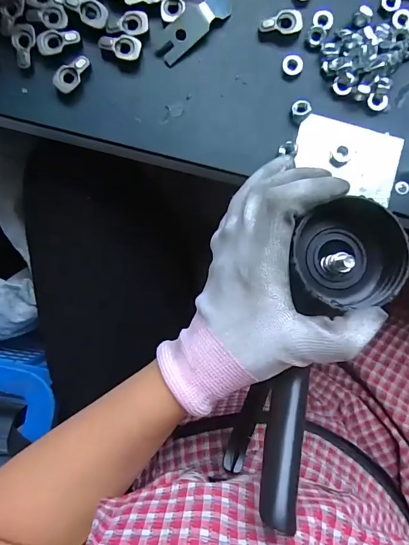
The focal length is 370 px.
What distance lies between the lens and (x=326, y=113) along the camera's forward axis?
0.266 metres

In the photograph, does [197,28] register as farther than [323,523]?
Yes

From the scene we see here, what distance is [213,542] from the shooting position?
181 mm

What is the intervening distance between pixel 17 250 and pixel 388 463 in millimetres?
432

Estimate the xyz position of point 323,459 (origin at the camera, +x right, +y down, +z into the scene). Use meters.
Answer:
(0.097, 0.153, 0.299)

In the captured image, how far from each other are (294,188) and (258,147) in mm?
88

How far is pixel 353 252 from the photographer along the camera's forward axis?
8.85 inches

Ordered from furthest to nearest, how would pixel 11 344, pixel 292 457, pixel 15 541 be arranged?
pixel 11 344 → pixel 15 541 → pixel 292 457

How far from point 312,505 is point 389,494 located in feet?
0.467

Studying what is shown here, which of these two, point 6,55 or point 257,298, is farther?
point 6,55

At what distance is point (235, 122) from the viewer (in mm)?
269

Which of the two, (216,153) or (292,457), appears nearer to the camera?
(292,457)

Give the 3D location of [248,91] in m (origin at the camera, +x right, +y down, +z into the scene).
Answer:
(0.032, -0.131, 0.266)

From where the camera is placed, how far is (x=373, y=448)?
1.151 ft

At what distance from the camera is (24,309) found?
42.0 cm

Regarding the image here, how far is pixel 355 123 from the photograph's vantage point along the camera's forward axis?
26.7cm

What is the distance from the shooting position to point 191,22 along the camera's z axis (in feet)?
0.841

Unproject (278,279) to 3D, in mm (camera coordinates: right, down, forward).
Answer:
(42, 4, 206)

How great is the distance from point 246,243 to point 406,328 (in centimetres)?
24.4

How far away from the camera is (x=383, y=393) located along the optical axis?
0.349m

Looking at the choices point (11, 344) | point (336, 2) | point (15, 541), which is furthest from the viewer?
point (11, 344)

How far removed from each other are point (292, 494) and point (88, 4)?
329 mm

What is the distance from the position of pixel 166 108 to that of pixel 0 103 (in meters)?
0.120
